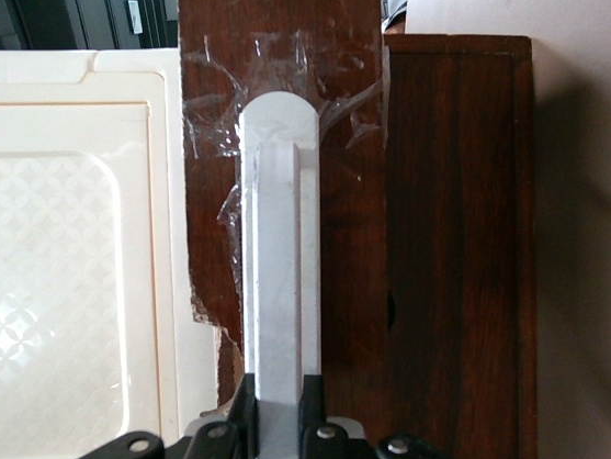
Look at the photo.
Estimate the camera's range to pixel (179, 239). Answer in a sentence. Pixel (179, 239) sits 277 mm from the camera.
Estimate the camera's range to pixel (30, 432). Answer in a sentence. Pixel (30, 432) sits 282 mm from the camera.
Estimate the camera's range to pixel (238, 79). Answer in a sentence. Pixel (238, 79) sits 167 mm from the camera.
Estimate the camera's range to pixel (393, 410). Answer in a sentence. Pixel (393, 410) sits 275 mm from the camera.
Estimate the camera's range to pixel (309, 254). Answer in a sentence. Pixel (309, 254) sits 147 mm from the camera.
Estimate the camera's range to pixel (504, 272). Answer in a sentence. Pixel (504, 272) sits 276 mm from the camera.
